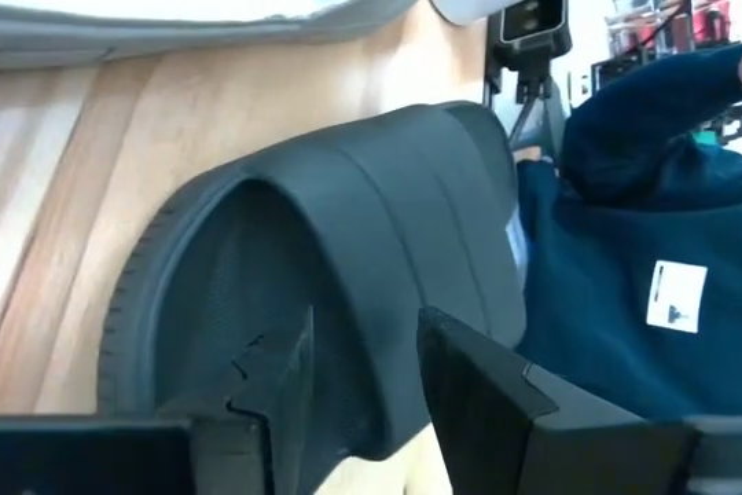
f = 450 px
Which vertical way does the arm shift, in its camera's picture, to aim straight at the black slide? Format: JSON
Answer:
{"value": "up"}
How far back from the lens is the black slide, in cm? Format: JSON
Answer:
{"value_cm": 11.8}
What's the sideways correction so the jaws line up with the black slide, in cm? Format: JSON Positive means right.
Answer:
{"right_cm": -0.8}
